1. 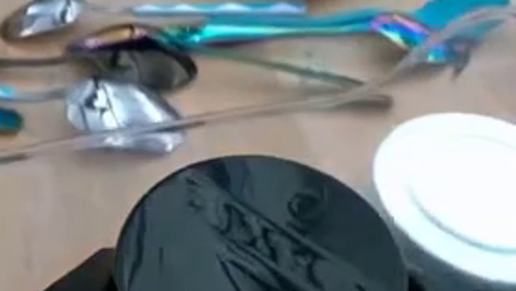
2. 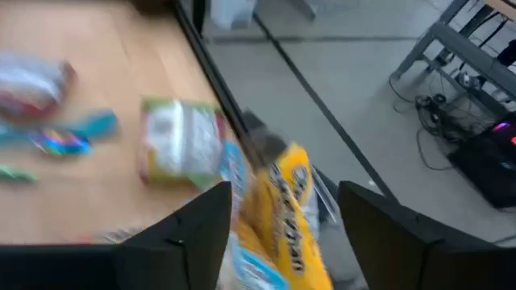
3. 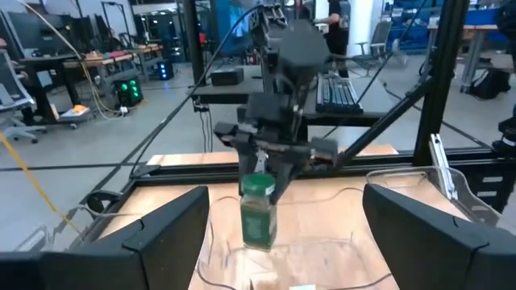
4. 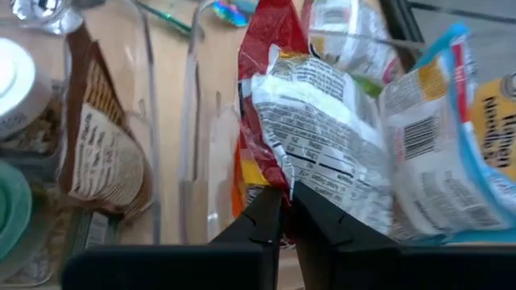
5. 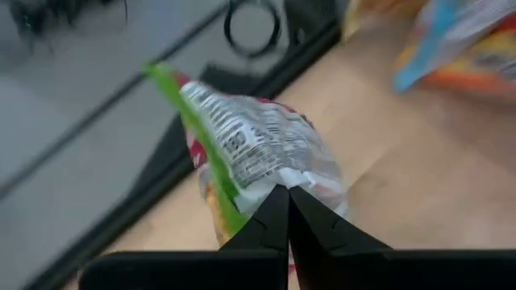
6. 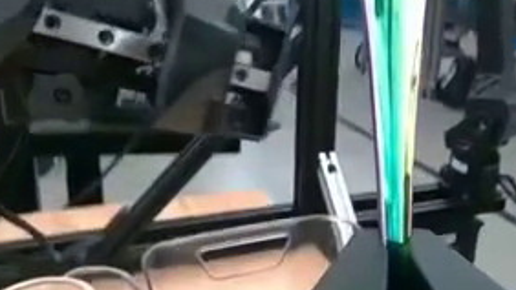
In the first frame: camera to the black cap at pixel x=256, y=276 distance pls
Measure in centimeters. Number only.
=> 9
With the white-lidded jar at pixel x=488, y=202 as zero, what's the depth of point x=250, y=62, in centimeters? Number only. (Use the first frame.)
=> 21
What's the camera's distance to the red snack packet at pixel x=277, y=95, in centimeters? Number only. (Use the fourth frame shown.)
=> 11
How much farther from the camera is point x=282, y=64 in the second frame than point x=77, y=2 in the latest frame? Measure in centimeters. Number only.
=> 183
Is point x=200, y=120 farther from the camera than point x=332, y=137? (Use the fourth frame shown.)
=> Yes.
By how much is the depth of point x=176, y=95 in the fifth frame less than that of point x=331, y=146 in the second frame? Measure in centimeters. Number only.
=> 156
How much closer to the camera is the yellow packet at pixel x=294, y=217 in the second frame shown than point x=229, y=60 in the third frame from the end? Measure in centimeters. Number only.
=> 5
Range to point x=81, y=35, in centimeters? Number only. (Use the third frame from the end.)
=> 12
